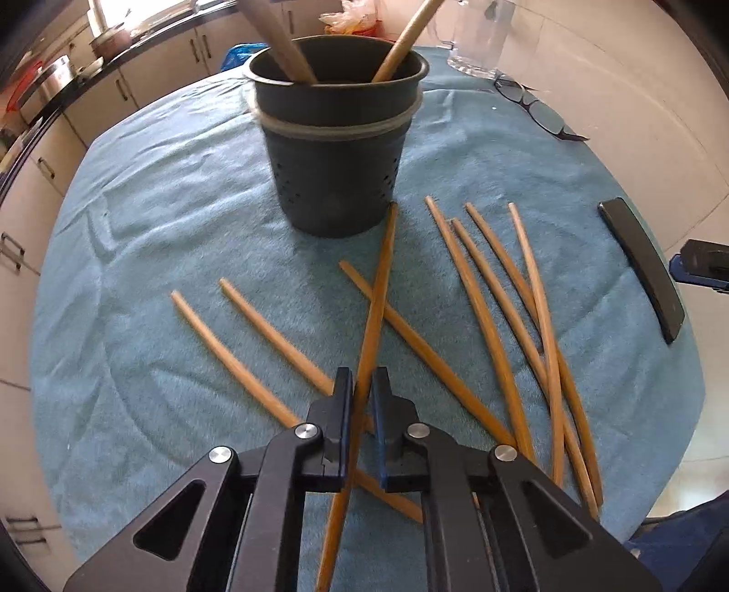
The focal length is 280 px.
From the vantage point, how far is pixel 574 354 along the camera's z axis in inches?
5.61

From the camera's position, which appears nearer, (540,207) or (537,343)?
(537,343)

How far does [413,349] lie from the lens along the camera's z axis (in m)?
0.142

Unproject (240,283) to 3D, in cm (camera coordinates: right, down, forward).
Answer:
(-7.1, -1.2, 15.2)

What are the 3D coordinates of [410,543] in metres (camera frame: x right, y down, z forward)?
(0.024, 0.122, 0.102)

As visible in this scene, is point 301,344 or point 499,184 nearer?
point 301,344

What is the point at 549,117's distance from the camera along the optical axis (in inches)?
9.21

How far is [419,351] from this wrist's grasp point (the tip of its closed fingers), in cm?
3.2

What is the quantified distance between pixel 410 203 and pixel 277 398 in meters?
0.145

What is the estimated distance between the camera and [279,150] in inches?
4.22

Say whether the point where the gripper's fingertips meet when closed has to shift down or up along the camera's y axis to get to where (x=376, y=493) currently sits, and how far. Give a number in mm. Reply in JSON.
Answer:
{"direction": "down", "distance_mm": 56}

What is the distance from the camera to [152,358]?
0.132 metres

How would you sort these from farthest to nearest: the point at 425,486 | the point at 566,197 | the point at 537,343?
1. the point at 566,197
2. the point at 537,343
3. the point at 425,486

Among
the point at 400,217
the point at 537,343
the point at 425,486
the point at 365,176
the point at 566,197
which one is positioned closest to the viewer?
the point at 425,486

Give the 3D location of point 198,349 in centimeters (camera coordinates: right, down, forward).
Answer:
(-9.2, 2.6, 13.6)

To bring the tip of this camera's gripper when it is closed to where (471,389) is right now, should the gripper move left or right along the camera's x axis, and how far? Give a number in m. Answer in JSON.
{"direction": "right", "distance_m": 0.057}

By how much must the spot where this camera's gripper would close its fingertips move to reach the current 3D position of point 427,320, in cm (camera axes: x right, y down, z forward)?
(3.5, -2.6, 1.8)

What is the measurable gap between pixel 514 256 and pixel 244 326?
0.173 meters

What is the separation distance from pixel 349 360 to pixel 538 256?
0.486 ft

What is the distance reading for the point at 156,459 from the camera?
110 mm

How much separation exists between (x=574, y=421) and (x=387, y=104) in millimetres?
194

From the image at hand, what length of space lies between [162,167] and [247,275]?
0.169 m

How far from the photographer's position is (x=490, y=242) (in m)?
0.168

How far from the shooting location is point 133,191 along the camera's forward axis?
0.181m

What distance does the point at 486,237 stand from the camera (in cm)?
16.9

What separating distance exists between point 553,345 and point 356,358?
0.113 metres

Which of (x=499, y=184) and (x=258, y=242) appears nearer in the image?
(x=258, y=242)
